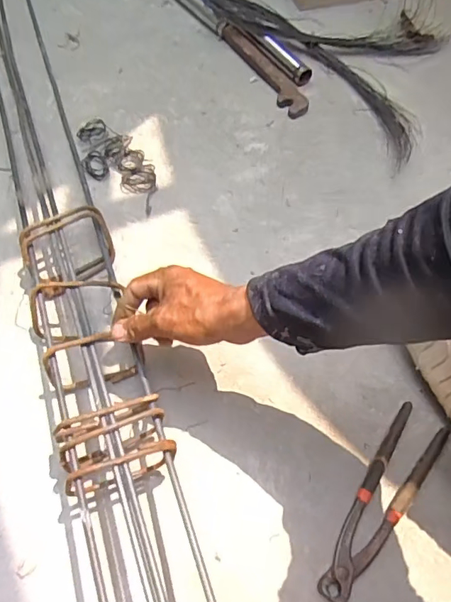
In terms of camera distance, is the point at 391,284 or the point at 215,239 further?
the point at 215,239

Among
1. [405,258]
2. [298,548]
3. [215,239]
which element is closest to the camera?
[405,258]

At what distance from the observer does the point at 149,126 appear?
29.66 inches

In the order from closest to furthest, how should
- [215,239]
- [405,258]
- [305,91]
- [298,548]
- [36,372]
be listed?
[405,258]
[298,548]
[36,372]
[215,239]
[305,91]

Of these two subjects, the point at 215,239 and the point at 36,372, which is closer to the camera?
the point at 36,372

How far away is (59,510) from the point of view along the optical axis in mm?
482

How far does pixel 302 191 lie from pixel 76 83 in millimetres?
380

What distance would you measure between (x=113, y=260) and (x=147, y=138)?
213 mm

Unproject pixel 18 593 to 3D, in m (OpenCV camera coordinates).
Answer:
(-0.190, 0.269, 0.440)

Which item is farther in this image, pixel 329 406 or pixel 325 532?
pixel 329 406

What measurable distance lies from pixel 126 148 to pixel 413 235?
485 mm

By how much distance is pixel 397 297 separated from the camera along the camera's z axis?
13.62 inches

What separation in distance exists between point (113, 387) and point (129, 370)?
0.025 metres

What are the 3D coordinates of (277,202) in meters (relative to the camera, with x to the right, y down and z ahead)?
(0.070, -0.130, 0.703)

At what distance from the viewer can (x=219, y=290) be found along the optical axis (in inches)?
17.54

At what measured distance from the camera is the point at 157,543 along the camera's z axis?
1.559ft

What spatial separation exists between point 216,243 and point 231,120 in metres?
0.219

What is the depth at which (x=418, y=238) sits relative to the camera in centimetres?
33.9

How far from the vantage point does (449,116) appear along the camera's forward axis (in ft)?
2.612

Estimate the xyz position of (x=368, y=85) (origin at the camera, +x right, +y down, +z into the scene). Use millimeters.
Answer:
(221, -331, 830)

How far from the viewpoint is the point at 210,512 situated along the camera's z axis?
499 millimetres

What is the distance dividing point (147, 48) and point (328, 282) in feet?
2.110

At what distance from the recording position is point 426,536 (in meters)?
0.505
